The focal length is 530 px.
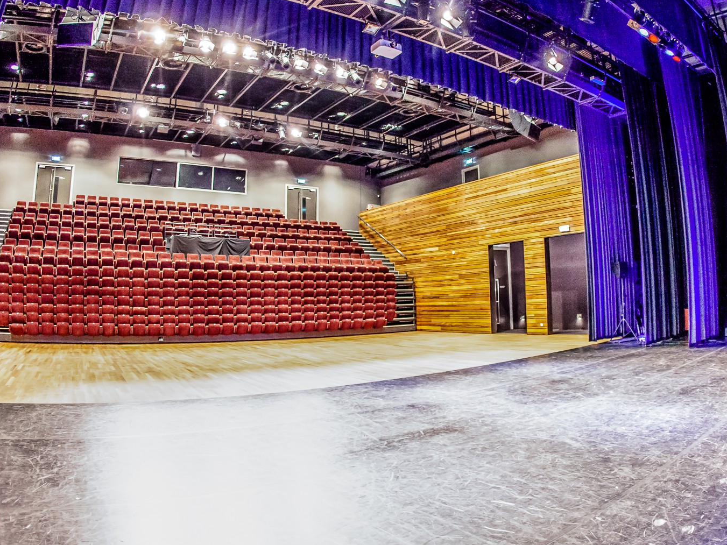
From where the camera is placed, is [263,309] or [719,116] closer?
[719,116]

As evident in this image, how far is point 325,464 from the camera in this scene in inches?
106

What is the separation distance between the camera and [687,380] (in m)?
4.66

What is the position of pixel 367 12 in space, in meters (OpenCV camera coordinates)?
(0.06, -3.16, 6.32)

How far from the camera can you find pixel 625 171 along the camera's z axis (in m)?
9.43

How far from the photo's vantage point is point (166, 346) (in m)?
11.0

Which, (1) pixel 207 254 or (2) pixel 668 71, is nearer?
(2) pixel 668 71

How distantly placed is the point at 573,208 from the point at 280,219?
8697 mm

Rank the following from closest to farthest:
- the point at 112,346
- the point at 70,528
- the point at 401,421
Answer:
1. the point at 70,528
2. the point at 401,421
3. the point at 112,346

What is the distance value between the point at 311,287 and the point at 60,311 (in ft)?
16.7

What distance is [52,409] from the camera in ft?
14.2

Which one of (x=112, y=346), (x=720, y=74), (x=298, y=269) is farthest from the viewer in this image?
(x=298, y=269)

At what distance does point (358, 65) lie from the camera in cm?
938

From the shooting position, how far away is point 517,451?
2.75 m

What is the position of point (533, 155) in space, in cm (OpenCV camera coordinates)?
(442, -305, 1324)

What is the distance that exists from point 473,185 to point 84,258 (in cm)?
855

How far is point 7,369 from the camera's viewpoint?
685cm

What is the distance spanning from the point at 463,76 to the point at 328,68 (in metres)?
2.52

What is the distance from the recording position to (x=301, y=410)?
13.5 feet

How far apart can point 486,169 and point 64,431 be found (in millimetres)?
12884

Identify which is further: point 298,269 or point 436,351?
point 298,269

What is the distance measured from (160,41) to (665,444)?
8.31m

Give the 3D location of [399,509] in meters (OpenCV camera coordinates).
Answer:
(0.15, 0.88, 2.07)
